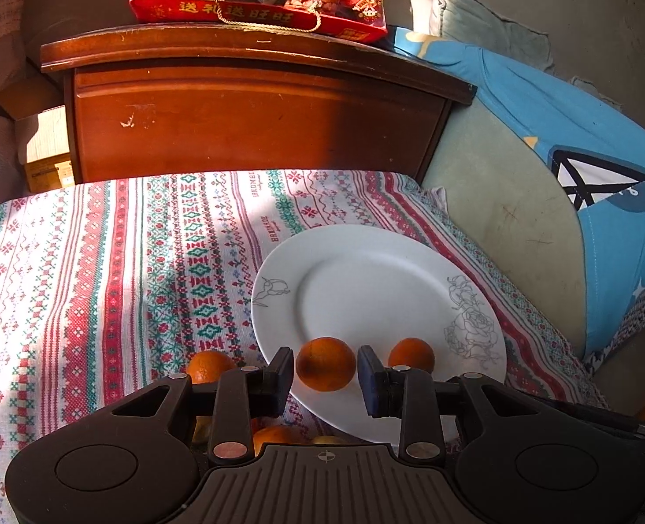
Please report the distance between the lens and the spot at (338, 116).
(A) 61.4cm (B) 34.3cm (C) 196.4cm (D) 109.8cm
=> B
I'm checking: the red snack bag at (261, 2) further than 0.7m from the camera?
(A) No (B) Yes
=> A
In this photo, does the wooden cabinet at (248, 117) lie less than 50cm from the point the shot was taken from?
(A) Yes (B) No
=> A
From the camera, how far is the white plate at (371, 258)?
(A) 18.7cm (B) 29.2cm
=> B
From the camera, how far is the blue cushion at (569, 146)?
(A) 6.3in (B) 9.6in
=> B
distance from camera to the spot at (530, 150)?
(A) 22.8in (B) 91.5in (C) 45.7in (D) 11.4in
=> D
